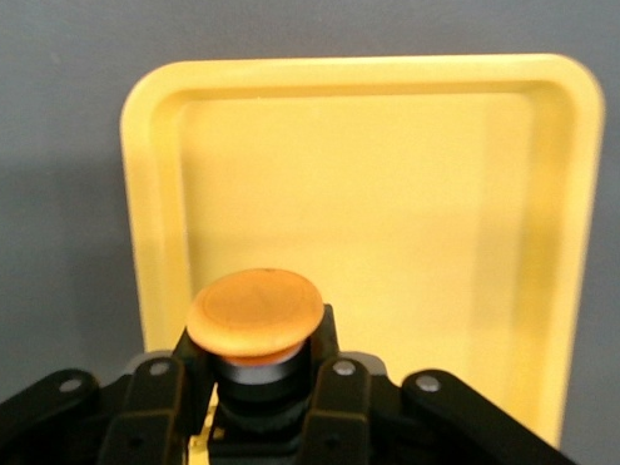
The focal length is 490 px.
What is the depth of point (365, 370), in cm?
11.6
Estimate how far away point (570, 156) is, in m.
0.279
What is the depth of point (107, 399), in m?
0.113
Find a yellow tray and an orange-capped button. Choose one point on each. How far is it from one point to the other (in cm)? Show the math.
Yellow tray: at (422, 184), depth: about 30.5 cm
Orange-capped button: at (252, 316), depth: about 13.2 cm
Gap in the image plane: about 10.0 cm
Depth gap = 30.5 - 13.2 = 17.3 cm
Total distance = sqrt(gap in the image plane^2 + depth gap^2) = sqrt(10.0^2 + 17.3^2) = 20.0 cm
